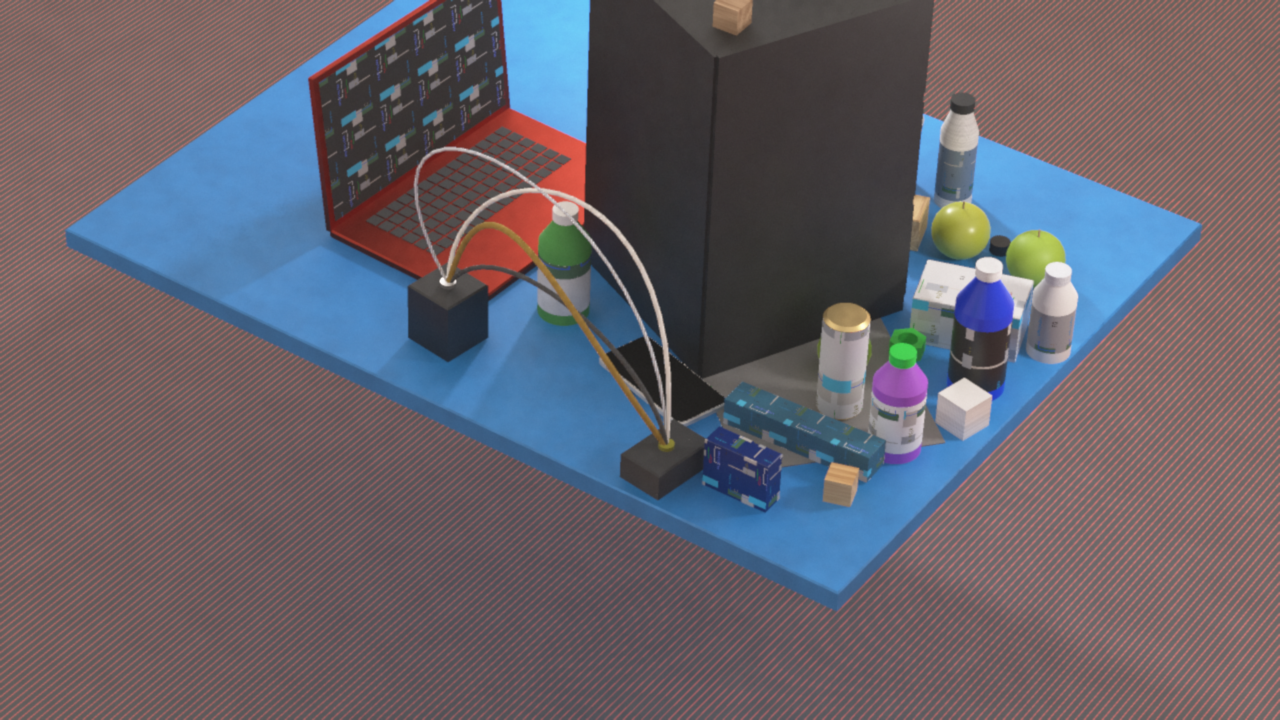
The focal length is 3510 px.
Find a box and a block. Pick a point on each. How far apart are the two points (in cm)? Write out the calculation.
Box: at (742, 469), depth ≈ 386.0 cm
Block: at (963, 409), depth ≈ 396.2 cm
Difference across the image ≈ 26.0 cm
Depth difference = 396.2 - 386.0 = 10.2 cm
Total distance = sqrt(difference across the image^2 + depth difference^2) = sqrt(26.0^2 + 10.2^2) = 27.9 cm
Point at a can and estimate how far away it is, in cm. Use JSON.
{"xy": [843, 361], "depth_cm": 394.8}
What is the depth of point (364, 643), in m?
4.638
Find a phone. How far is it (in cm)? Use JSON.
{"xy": [684, 382], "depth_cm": 403.8}
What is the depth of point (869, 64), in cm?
391.0
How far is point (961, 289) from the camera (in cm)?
410.3
